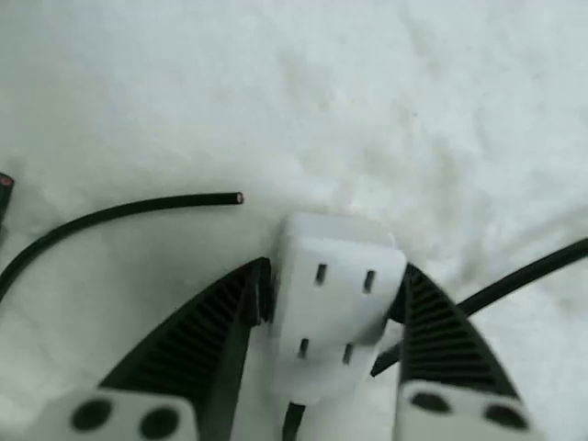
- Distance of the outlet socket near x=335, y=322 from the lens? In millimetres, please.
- 117 mm
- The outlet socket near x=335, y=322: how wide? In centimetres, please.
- 3.1 cm
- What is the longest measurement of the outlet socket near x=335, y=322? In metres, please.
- 0.058 m
